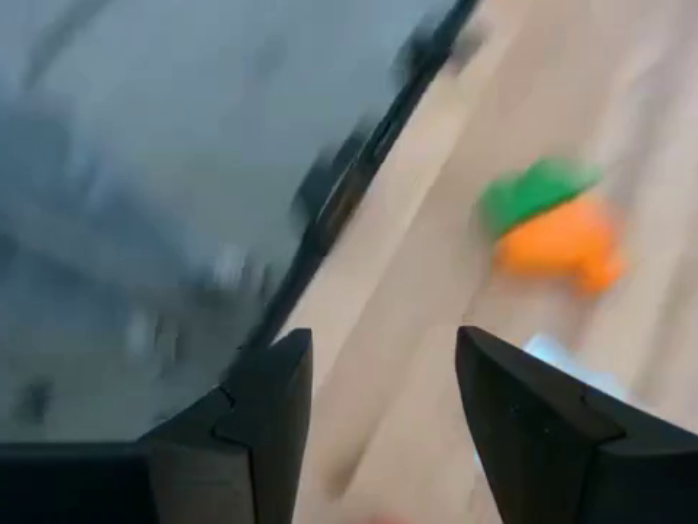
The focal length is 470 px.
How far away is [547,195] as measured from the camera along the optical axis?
1.086 feet

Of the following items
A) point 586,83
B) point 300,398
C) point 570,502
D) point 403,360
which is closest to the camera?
point 570,502

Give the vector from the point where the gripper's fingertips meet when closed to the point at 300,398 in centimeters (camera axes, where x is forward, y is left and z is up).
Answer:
(-2.3, 1.7, -0.6)

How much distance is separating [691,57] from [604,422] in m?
0.46

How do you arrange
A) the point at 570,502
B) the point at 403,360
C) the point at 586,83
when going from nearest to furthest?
the point at 570,502
the point at 403,360
the point at 586,83

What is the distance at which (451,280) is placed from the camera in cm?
34.4

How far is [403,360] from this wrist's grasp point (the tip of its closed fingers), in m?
0.22

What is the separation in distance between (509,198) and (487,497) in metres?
0.20

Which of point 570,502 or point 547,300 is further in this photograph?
point 547,300

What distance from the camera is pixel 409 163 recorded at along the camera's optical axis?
38.9cm

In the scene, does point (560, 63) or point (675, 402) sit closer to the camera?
point (675, 402)

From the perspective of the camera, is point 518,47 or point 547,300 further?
point 518,47

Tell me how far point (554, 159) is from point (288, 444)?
361mm

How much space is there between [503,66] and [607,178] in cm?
13.7

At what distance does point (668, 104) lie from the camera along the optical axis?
0.38 meters

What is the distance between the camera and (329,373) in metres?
0.33

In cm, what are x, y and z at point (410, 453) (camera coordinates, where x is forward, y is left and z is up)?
(29.9, -3.9, -12.2)

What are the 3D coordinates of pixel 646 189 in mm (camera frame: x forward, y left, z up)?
(355, -222, 54)

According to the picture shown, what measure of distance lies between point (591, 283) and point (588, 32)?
0.829 ft

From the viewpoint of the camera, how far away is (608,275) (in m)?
0.30

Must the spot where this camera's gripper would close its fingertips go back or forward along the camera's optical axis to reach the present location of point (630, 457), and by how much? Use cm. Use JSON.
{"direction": "back", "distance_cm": 5.7}

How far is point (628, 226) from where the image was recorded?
345 mm

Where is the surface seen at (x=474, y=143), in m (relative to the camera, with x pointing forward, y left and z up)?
(0.390, -0.103, 0.098)

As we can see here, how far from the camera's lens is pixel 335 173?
33.3 cm

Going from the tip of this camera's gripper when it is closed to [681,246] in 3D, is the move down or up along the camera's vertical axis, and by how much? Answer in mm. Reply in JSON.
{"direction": "up", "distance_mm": 30}

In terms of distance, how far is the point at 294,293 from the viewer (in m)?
0.36

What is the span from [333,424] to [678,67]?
1.318 feet
